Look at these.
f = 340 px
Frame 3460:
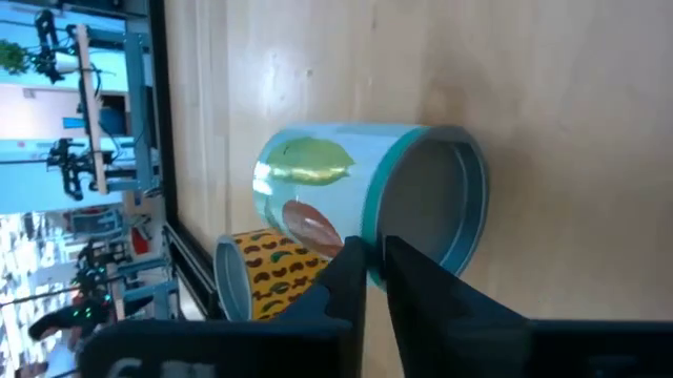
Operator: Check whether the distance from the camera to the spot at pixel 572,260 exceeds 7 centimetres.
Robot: yes
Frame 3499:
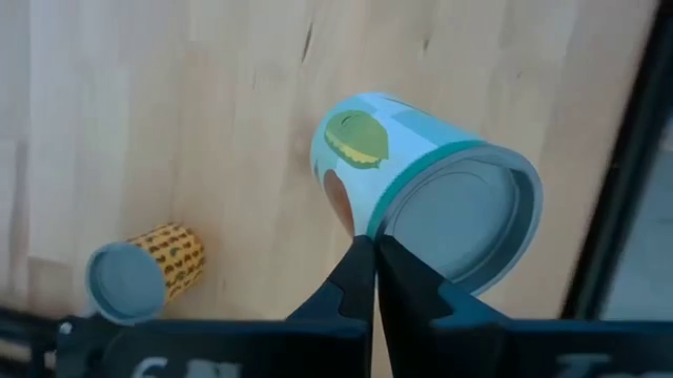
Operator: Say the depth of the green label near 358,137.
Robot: 13.4 centimetres
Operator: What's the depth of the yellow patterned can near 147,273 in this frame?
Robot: 24.8 centimetres
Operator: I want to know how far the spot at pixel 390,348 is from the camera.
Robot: 8.3 centimetres
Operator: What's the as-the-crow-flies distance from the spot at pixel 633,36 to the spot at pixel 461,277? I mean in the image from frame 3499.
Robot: 22.7 centimetres
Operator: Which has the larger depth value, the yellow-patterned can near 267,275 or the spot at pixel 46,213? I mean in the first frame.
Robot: the spot at pixel 46,213
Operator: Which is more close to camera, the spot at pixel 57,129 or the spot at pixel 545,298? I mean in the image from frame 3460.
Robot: the spot at pixel 545,298
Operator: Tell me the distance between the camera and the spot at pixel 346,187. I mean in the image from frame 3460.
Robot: 11.4 centimetres
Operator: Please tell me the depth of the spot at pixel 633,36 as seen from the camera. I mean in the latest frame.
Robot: 23.0 centimetres
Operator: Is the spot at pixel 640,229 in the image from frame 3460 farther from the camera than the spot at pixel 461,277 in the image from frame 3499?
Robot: no
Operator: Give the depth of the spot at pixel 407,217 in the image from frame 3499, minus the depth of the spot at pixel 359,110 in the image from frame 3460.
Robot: -5.8 centimetres
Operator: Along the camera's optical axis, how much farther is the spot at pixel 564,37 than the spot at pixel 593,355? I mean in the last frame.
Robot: 19.9 centimetres
